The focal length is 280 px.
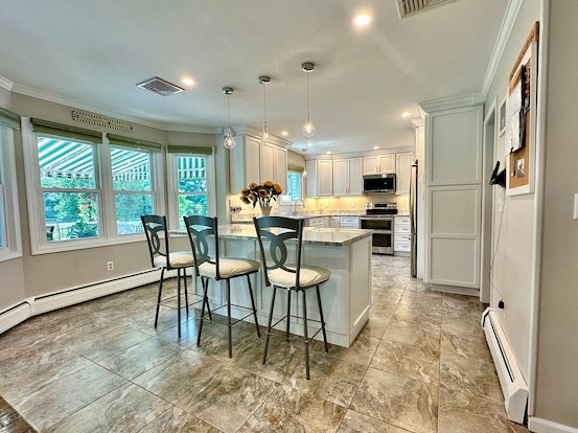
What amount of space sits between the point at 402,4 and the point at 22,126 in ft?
12.7

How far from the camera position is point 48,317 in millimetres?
3101

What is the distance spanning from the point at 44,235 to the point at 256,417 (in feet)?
10.9

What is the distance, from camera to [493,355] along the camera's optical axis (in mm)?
1937

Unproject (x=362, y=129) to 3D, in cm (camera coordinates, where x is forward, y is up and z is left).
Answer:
(489, 155, -131)

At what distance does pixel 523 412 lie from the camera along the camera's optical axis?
140 cm

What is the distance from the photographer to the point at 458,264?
11.2ft

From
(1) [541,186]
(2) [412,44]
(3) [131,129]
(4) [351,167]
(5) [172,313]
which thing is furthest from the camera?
(4) [351,167]

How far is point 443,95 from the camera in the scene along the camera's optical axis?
3.26m

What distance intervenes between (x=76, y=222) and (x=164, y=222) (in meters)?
1.91

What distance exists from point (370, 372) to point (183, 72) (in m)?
3.09

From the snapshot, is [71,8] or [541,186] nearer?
[541,186]

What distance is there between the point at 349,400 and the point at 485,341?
1454mm

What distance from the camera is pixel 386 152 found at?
6465mm

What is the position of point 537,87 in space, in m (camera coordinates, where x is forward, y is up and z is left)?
(1.32, 0.63, -1.23)

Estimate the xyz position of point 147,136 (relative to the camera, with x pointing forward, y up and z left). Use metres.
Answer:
(4.33, 1.21, 2.13)

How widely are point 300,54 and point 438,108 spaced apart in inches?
81.1

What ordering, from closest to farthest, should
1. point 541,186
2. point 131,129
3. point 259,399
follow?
1. point 541,186
2. point 259,399
3. point 131,129

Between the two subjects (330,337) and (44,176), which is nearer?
(330,337)

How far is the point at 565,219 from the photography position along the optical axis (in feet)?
4.08

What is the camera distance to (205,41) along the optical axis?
2.24 meters

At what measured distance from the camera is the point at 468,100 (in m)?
3.25

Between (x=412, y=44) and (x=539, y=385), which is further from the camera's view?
(x=412, y=44)
